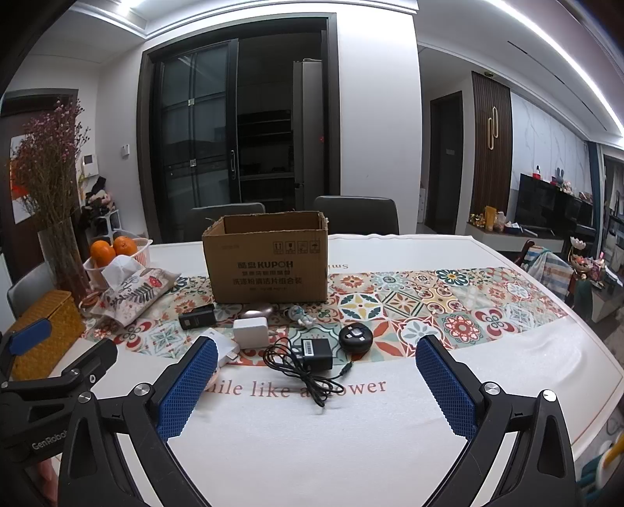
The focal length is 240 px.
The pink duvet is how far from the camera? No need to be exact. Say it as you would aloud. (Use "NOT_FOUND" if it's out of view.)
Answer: NOT_FOUND
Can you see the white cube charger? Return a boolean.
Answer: True
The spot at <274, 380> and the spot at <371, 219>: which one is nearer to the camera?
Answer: The spot at <274, 380>
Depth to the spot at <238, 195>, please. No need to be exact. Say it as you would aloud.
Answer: One hundred sixty-five centimetres
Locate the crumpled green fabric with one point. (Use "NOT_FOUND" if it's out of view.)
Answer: NOT_FOUND
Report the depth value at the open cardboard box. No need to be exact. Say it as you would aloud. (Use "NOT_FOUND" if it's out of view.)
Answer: Forty-three centimetres
